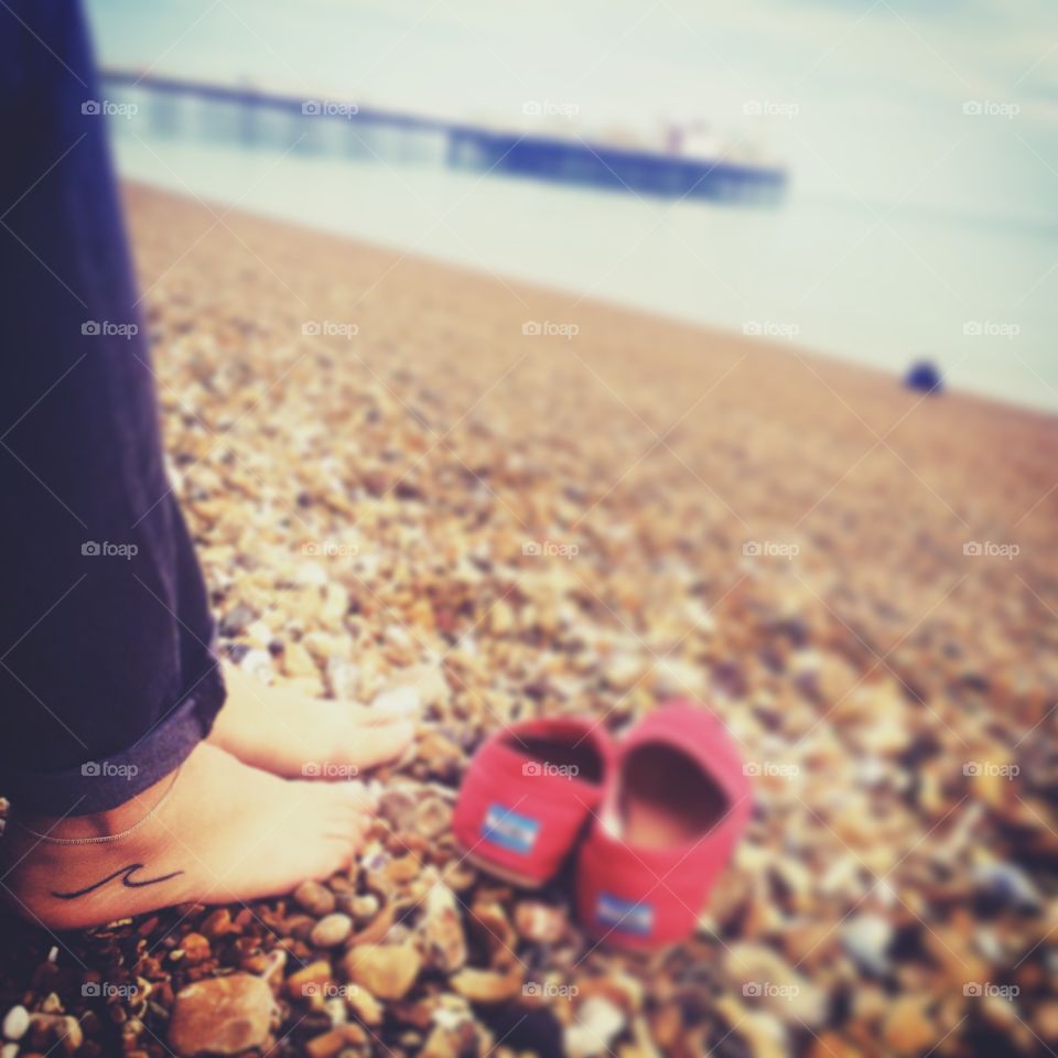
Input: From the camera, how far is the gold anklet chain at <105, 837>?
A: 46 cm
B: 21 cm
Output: A
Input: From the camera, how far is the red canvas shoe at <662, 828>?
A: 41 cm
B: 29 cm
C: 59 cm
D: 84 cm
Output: C
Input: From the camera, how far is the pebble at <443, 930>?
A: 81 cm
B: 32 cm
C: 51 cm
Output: C
